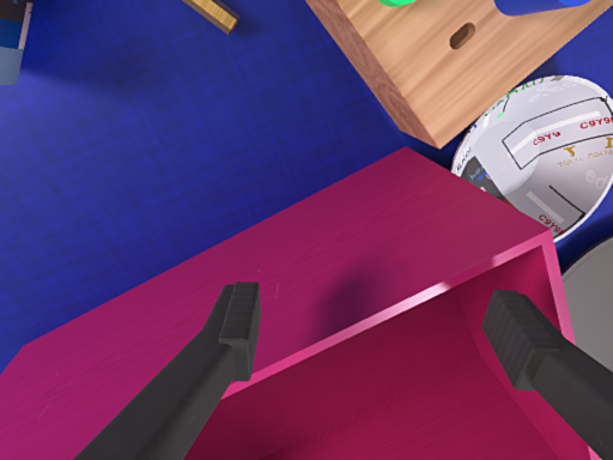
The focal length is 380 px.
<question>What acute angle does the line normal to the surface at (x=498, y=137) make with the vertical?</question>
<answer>Approximately 0°.</answer>
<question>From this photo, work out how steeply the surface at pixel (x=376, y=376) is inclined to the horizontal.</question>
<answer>Approximately 0°.</answer>
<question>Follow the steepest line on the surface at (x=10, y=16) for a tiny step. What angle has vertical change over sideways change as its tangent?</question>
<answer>Approximately 75°.</answer>
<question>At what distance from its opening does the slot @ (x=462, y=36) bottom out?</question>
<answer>Approximately 0.2 inches.</answer>
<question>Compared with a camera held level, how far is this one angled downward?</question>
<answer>Approximately 64°.</answer>
